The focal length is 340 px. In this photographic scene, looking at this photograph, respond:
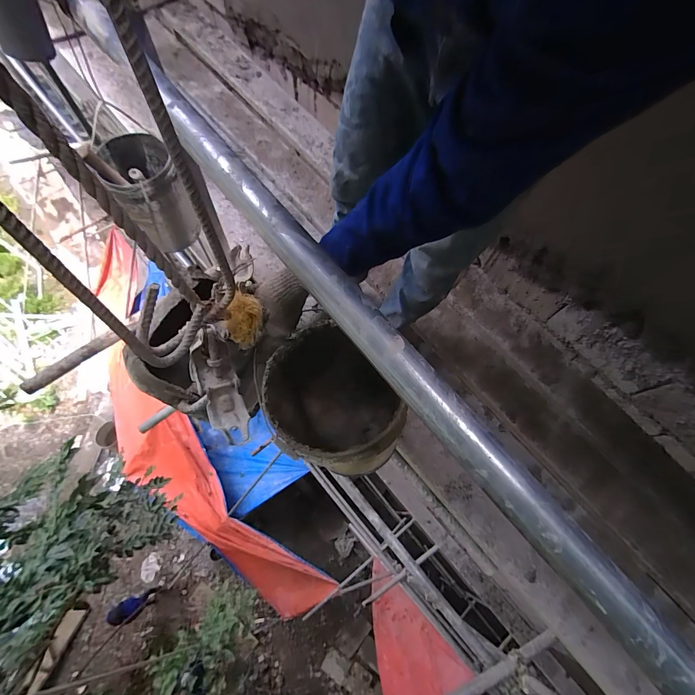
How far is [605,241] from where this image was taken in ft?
3.34

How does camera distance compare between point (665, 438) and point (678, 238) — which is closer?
point (678, 238)

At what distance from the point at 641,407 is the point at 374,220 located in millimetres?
1659

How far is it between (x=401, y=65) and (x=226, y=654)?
2.57 metres

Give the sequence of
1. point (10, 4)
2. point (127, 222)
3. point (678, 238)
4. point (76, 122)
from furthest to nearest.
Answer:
point (678, 238) → point (76, 122) → point (10, 4) → point (127, 222)

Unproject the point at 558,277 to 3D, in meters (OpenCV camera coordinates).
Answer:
(0.798, -0.266, 1.286)

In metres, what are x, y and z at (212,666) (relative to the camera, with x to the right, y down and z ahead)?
(-0.697, 1.649, 1.754)

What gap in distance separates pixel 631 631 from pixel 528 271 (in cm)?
134.2

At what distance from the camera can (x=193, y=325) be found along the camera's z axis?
1.182ft

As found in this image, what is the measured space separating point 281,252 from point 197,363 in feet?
0.60

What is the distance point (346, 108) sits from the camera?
0.60 m

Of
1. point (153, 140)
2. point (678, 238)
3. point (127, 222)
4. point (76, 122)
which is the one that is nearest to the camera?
point (127, 222)

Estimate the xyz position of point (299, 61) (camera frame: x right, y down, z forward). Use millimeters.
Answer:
(-243, -1438, 1710)

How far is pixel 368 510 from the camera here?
1679 millimetres

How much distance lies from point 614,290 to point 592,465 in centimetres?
60.5

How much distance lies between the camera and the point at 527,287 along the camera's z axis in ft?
4.79

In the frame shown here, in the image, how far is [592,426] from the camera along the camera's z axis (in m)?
1.15

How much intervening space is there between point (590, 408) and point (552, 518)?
109.4 cm

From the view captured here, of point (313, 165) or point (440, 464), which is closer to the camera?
point (440, 464)

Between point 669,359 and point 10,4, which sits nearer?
point 10,4

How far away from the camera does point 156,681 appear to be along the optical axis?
1.80m

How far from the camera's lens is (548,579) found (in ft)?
3.17

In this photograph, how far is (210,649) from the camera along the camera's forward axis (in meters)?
1.84
